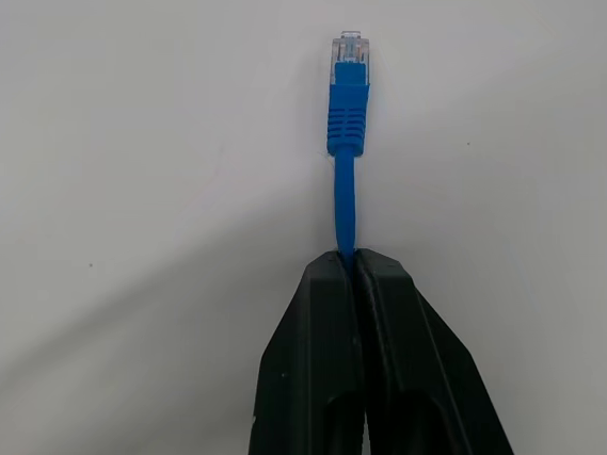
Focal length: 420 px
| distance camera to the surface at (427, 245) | 101 mm |
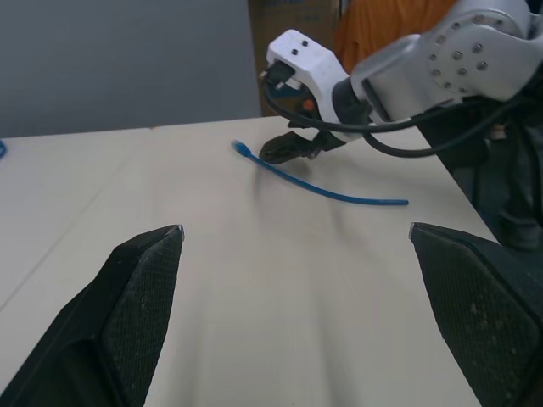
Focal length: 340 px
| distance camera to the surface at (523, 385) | 59 mm |
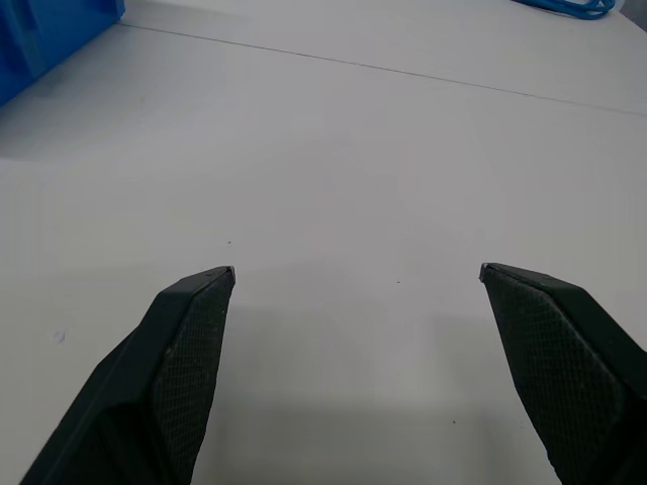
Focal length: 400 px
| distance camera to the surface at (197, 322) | 75 mm |
